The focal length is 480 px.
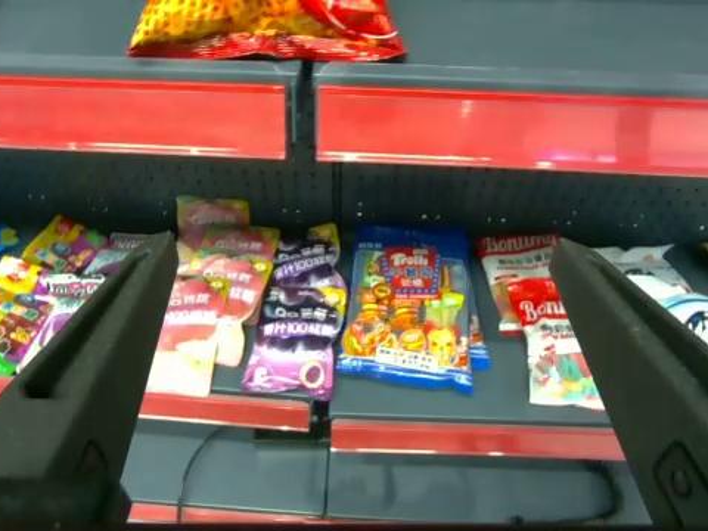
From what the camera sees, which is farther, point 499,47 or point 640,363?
point 499,47

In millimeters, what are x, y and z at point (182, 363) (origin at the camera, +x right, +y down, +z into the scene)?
(-197, 114, 555)

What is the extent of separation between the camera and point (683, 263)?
0.70 meters

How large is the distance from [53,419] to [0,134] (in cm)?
27.4

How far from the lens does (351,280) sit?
614 mm

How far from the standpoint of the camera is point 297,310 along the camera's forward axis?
23.97 inches

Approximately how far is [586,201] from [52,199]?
0.74 m

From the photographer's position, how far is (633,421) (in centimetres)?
9.5

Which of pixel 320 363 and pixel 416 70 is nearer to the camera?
pixel 416 70

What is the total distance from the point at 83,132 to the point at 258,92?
104 millimetres

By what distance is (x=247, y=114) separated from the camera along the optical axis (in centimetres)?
26.3

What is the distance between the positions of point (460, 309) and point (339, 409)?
0.617 feet

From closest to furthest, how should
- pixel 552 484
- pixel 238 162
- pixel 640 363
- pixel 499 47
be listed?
1. pixel 640 363
2. pixel 499 47
3. pixel 238 162
4. pixel 552 484

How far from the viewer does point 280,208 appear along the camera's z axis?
68.5 centimetres

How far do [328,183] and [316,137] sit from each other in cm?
38.6

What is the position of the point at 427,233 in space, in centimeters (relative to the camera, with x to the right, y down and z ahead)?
(9.9, -4.0, 66.4)

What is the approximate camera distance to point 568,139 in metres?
0.26

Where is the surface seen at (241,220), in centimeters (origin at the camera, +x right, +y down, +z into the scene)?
(-16.0, -6.2, 69.3)

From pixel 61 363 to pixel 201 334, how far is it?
508mm

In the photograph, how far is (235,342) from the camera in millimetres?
577

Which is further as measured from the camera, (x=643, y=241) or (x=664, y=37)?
(x=643, y=241)

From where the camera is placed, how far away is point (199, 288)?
0.60 m

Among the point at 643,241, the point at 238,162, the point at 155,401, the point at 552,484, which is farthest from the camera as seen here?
the point at 552,484
